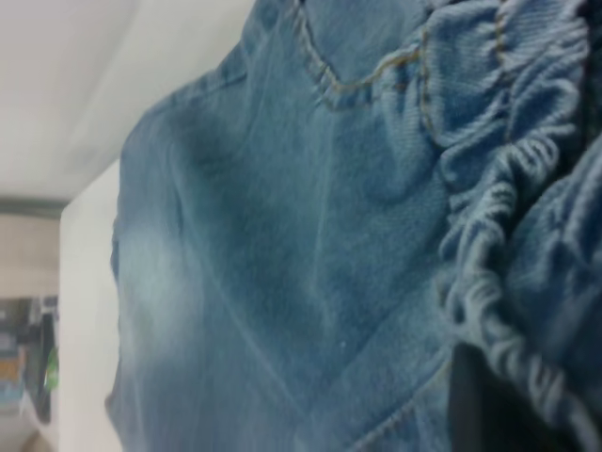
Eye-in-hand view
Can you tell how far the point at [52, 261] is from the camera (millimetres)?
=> Roughly 951 millimetres.
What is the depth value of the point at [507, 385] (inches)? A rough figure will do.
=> Roughly 4 inches.
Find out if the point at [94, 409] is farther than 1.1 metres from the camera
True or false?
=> False.
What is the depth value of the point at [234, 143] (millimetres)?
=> Roughly 262 millimetres.
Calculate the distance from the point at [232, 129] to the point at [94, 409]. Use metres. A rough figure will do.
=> Roughly 0.49 metres.
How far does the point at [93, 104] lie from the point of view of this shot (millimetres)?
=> Roughly 566 millimetres.
